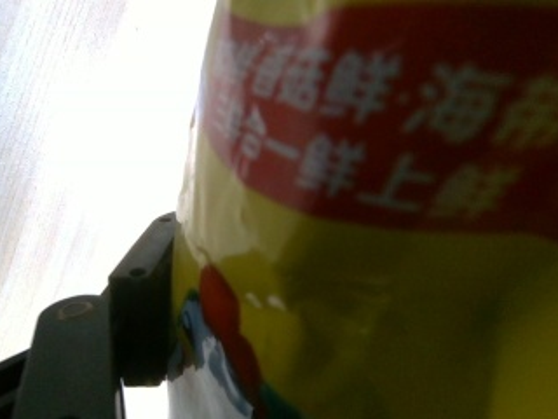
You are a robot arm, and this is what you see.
<question>which one closer to camera, point column 82, row 130 or point column 88, row 325?</question>
<answer>point column 88, row 325</answer>
<question>I'd like the distance from the camera to point column 135, row 273. Answer in inches.</question>
<answer>3.3</answer>
<question>Are the camera and point column 227, row 262 separated by more than 4 inches? Write 1 for yes and 0 for no.</question>
<answer>0</answer>
<question>How much is the distance from point column 171, row 107 to point column 88, row 325? Answer in inches.</question>
<answer>8.1</answer>
<question>Estimate the real-world distance between point column 227, row 262 and point column 77, row 152. Answer in inches.</question>
<answer>6.1</answer>
<question>How far is point column 77, row 152 from where the picture was taken? Answer in inches.</question>
<answer>7.2</answer>
<question>Depth to point column 194, row 301, please. Answer in inches.</question>
<answer>2.8</answer>
